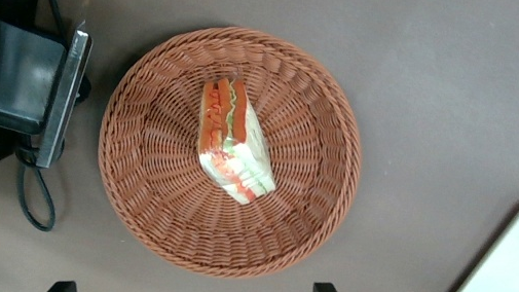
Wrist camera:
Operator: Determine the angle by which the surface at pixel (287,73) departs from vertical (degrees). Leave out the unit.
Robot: 28
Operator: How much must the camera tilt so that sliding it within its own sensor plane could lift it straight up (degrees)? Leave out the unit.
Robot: 73
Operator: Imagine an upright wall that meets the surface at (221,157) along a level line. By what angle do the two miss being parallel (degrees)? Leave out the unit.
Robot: 70
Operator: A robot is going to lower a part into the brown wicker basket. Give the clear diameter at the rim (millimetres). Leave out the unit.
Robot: 275
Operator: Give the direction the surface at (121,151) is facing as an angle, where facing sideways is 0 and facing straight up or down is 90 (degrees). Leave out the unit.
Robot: 31
